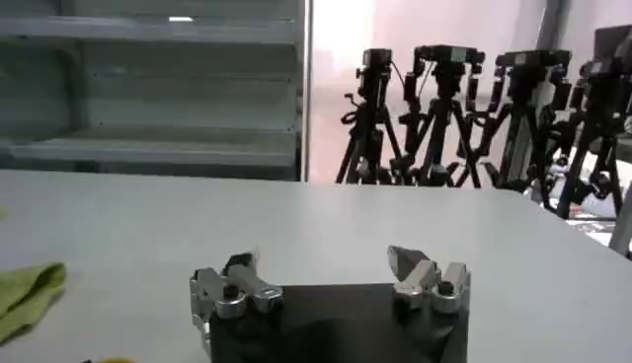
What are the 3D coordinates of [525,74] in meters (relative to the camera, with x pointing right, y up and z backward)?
(0.723, 0.389, -1.110)

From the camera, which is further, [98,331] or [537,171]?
[537,171]

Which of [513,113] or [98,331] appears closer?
[98,331]

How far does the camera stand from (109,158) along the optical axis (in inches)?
39.54

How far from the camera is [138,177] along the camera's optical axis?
571mm

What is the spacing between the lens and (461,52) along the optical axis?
1.086 m

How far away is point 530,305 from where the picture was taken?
29.3cm

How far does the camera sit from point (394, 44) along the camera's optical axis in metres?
1.479

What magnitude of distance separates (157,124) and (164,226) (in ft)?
3.542

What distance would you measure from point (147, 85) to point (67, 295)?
1207mm

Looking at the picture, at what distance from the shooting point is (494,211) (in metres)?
0.488

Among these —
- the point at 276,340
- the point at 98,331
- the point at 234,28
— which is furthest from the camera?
the point at 234,28

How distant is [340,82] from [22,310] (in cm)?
120.2

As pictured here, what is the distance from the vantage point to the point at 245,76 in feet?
4.155

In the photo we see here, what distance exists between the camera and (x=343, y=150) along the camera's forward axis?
1360 millimetres

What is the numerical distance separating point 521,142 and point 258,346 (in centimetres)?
134.7

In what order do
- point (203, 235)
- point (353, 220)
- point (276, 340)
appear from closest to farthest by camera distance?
1. point (276, 340)
2. point (203, 235)
3. point (353, 220)

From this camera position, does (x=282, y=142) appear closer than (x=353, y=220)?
No

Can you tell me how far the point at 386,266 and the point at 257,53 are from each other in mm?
1124

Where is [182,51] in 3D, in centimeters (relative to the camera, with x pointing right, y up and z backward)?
(-52.7, 51.9, -123.6)

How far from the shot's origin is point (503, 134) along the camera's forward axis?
1320 mm

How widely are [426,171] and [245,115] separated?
2.422 feet

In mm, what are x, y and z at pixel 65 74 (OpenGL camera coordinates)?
(-963, 425, -1211)
